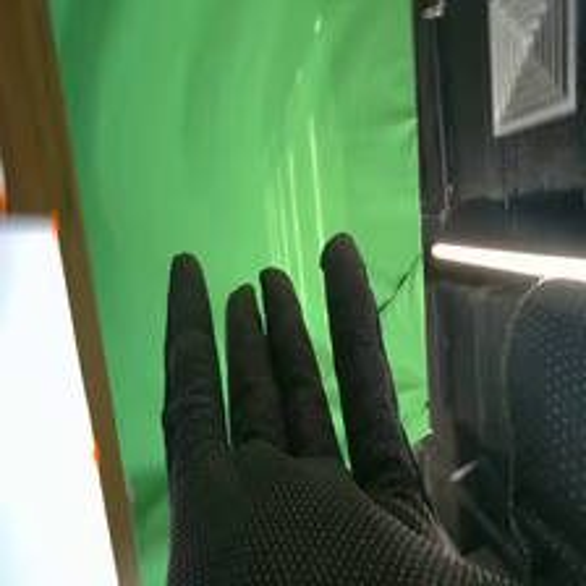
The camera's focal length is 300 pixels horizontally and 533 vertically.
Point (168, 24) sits 112 cm from the camera.
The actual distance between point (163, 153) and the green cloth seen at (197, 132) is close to 14 cm.
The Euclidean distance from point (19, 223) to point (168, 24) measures 104 cm.
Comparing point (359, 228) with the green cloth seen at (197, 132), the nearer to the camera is the green cloth seen at (197, 132).
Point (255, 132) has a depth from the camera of 129 cm.
